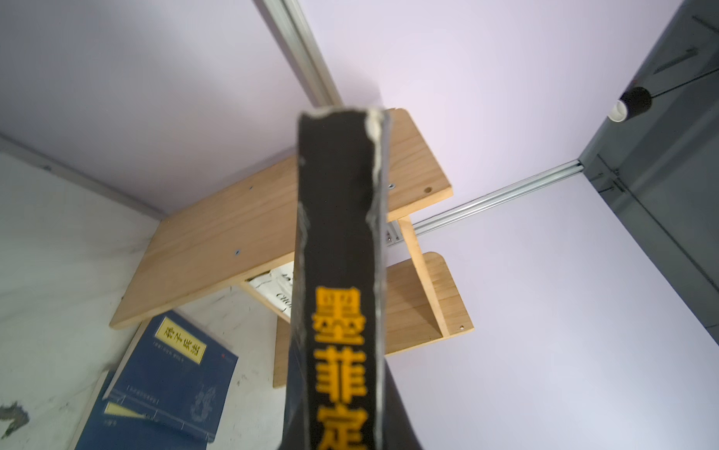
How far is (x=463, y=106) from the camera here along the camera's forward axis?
0.49 meters

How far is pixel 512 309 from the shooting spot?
28.06 inches

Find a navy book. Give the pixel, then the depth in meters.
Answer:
(168, 376), 0.383 meters

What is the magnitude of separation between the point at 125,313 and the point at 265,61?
0.37m

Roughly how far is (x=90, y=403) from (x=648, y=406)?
0.98 meters

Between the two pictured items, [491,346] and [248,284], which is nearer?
[248,284]

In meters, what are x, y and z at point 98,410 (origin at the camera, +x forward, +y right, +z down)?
(0.305, -0.314, 0.208)

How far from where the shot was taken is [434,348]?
741 mm

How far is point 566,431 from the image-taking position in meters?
0.60

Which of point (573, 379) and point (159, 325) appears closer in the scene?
point (159, 325)

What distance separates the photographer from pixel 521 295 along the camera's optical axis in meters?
0.72

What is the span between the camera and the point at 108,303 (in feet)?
1.18

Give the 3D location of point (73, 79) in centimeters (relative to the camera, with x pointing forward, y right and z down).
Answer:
(29.6, -33.9, -16.2)

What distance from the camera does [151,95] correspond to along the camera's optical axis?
0.34m

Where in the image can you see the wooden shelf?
(228, 242)

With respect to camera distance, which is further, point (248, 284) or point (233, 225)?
point (233, 225)

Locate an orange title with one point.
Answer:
(340, 326)

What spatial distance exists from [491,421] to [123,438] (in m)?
0.72

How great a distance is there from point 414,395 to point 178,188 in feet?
2.40

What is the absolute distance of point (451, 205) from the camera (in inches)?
31.95
